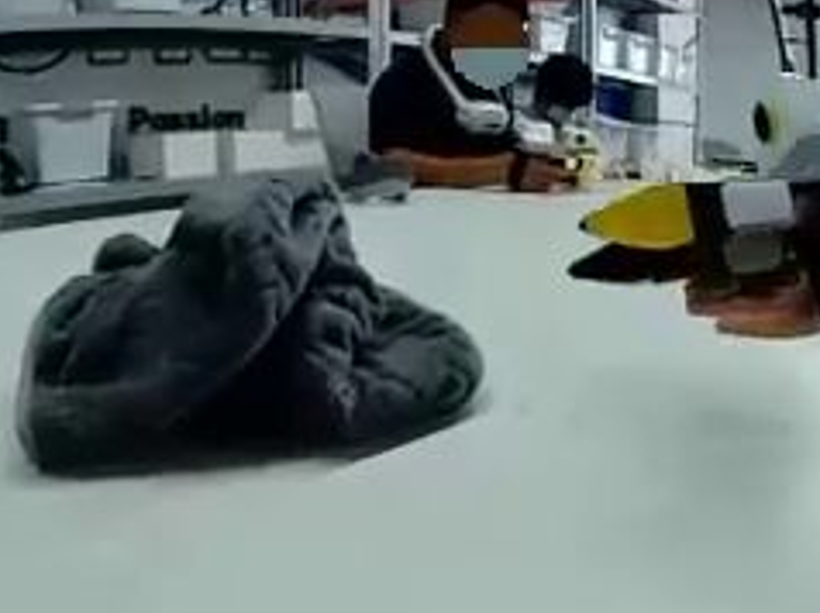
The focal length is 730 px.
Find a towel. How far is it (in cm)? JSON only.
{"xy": [249, 339], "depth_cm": 30.5}
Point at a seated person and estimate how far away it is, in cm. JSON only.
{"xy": [459, 91], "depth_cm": 166.6}
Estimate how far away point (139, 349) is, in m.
0.304
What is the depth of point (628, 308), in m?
0.581
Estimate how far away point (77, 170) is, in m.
2.229
